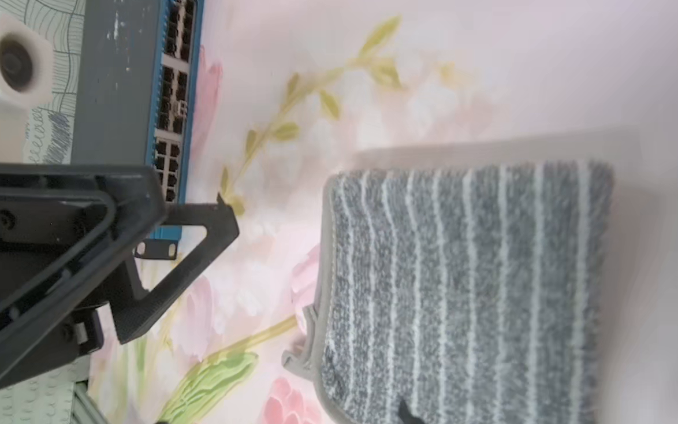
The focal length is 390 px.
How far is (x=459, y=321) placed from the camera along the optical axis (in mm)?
184

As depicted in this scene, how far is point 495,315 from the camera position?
0.175 m

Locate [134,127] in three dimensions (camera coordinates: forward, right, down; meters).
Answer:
(0.379, -0.214, -0.082)

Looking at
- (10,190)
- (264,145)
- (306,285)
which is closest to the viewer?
(10,190)

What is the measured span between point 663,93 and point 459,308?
4.09 inches

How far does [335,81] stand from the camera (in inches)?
10.37

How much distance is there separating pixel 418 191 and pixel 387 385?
0.096m

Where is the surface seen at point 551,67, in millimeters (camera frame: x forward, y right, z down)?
(182, 88, -57)

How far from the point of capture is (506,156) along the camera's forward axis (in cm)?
18.5

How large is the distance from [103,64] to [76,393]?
1.551ft

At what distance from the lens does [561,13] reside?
0.599 ft

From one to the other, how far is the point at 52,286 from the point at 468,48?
0.208m

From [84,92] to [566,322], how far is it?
0.631 meters

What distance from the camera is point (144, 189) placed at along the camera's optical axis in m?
0.126

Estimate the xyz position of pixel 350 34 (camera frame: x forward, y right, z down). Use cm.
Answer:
(26.0, 0.5, -10.8)

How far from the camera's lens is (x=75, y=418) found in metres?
0.549

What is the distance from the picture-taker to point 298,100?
28.5 centimetres

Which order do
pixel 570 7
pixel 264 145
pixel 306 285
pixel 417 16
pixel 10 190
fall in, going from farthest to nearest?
pixel 264 145
pixel 306 285
pixel 417 16
pixel 570 7
pixel 10 190

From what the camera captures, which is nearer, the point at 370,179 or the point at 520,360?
the point at 520,360

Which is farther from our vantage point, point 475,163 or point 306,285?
point 306,285

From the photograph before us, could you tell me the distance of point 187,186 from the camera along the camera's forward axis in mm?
383

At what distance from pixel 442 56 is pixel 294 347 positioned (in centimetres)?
18.7

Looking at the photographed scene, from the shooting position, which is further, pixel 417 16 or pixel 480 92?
pixel 417 16
